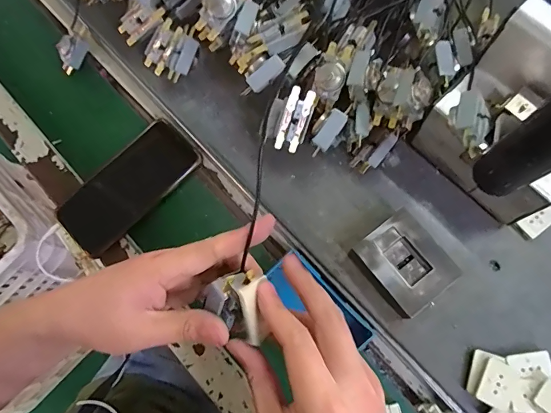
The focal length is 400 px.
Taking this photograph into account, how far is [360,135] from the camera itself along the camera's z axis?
38.3 centimetres

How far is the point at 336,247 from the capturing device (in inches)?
15.76

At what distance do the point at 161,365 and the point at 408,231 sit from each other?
0.360 m

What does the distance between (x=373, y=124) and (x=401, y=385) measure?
26.2 cm

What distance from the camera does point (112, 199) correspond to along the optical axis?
17.22 inches

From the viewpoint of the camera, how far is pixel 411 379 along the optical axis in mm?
388

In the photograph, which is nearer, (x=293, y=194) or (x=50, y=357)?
(x=50, y=357)

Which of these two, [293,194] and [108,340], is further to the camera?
[293,194]

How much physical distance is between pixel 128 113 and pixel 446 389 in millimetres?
443

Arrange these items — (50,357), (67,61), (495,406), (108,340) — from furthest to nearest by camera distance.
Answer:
(67,61), (495,406), (50,357), (108,340)

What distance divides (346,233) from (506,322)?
0.540ft

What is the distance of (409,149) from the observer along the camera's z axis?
0.421 m

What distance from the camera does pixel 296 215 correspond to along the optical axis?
407 mm

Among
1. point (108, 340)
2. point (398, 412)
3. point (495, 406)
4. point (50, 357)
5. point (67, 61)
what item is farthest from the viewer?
point (67, 61)

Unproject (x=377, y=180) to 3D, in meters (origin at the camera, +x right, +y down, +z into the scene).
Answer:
(0.106, -0.027, 0.418)

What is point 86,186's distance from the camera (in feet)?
1.442

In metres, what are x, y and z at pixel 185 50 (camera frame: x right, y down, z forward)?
(-0.094, -0.163, 0.420)

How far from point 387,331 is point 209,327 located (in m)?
0.202

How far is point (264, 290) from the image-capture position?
0.839 ft

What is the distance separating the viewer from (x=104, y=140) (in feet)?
1.552

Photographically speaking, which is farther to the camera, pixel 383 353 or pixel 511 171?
pixel 383 353

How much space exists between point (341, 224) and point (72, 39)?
1.248ft

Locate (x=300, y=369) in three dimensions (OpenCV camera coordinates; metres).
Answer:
(0.014, 0.088, 0.218)
